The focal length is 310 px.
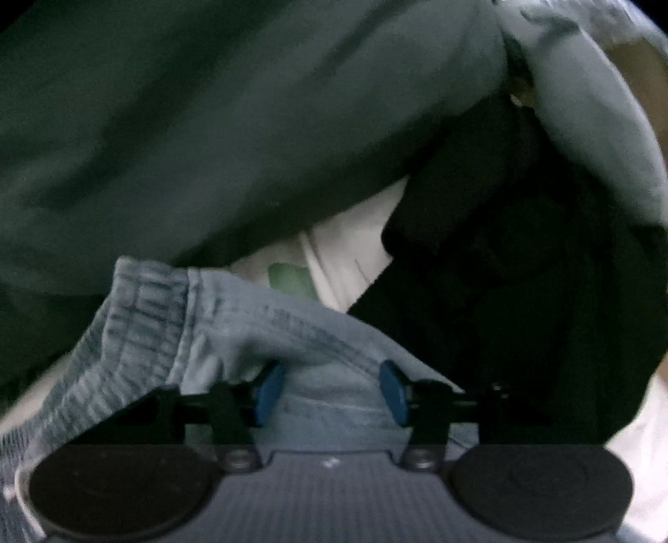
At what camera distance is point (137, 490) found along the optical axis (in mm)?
40

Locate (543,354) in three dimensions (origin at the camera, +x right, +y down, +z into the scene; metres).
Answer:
(0.134, 0.049, 0.163)

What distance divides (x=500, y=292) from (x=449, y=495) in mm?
155

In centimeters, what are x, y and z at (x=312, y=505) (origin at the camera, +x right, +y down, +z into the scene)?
(-0.4, 4.0, 4.4)

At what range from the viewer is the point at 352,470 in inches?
2.09

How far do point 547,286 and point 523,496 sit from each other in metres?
0.17

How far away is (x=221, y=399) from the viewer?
82 millimetres

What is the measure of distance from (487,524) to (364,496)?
0.92 inches

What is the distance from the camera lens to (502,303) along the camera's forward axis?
0.563ft

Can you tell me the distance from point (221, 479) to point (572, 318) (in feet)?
0.70

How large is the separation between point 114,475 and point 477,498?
72 millimetres

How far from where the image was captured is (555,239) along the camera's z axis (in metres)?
0.16

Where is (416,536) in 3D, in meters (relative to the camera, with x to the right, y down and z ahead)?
(0.013, 0.041, 0.036)

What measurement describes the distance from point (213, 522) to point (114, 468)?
27 millimetres

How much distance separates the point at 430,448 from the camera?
0.06 meters

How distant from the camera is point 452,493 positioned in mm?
45

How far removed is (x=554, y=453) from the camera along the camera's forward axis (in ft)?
0.16

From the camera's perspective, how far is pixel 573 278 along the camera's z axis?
6.50 inches
